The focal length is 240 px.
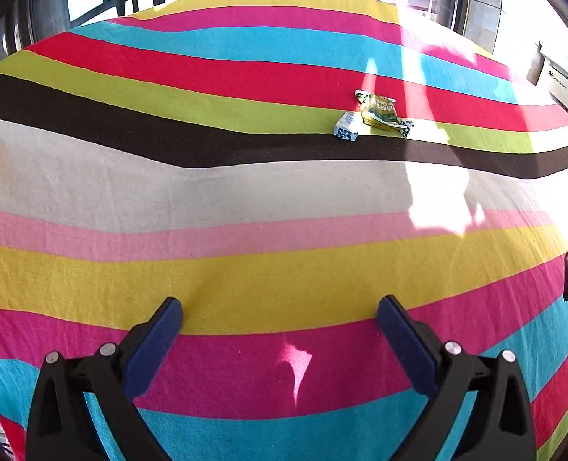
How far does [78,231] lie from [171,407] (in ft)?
0.443

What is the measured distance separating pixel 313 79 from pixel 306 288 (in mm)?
241

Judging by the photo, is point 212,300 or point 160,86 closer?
point 212,300

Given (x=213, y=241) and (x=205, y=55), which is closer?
(x=213, y=241)

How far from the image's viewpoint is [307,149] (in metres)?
0.201

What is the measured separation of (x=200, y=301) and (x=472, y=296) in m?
0.172

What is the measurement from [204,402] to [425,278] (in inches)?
5.62

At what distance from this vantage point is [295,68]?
0.764 feet

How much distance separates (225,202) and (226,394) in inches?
4.81

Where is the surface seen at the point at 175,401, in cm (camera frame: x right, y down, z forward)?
(-5.3, 8.4, 8.3)

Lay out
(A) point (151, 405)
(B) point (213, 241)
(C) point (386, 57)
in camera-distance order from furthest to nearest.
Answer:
(C) point (386, 57) > (B) point (213, 241) > (A) point (151, 405)

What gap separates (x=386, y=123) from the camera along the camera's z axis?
220mm

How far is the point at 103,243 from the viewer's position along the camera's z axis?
0.133 m

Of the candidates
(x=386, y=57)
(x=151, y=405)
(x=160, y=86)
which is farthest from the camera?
(x=386, y=57)

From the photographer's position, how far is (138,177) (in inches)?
6.05

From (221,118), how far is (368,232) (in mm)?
169

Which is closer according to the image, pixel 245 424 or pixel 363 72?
pixel 245 424

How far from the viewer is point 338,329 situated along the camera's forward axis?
0.110 meters

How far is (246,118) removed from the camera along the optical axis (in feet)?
0.703

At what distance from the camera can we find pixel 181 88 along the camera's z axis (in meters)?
0.185

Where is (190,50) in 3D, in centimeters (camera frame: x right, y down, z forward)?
(-11.4, -22.1, 20.7)

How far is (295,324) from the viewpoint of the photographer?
112 mm

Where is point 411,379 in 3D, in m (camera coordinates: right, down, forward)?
(0.050, 0.057, 0.067)
